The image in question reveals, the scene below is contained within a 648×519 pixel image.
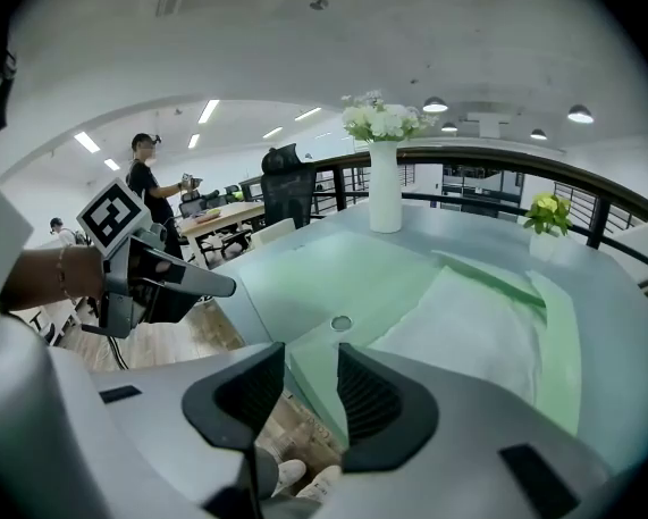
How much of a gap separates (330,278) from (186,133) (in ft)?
18.132

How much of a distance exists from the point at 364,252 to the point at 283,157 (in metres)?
1.028

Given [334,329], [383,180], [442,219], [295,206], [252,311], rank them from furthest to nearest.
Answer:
[295,206]
[442,219]
[383,180]
[252,311]
[334,329]

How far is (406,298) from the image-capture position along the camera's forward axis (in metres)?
0.236

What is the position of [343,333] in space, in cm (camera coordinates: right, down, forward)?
(2.4, 8.9, 19.8)

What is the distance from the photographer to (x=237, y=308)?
26.3cm

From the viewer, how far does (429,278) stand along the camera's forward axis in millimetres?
265

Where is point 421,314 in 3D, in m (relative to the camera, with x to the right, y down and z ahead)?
(0.128, 0.071, 0.204)

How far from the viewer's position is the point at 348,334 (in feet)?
0.642

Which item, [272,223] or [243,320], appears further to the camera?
[272,223]

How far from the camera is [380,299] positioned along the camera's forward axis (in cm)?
24.2

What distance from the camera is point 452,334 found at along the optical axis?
0.167 m

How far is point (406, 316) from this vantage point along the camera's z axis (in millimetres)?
206

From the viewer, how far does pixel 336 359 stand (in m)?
0.168

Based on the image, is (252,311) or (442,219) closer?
(252,311)

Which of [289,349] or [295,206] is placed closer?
[289,349]

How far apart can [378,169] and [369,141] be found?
0.076 meters

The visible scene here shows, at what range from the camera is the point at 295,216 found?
113.4 cm

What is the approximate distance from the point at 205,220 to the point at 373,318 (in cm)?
150.6

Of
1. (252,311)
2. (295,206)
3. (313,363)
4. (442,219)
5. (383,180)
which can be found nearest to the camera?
(313,363)

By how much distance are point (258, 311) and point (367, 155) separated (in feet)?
3.094

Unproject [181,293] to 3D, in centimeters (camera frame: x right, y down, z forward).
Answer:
(-17.4, 4.2, 16.9)

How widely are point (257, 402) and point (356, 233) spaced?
45.5cm
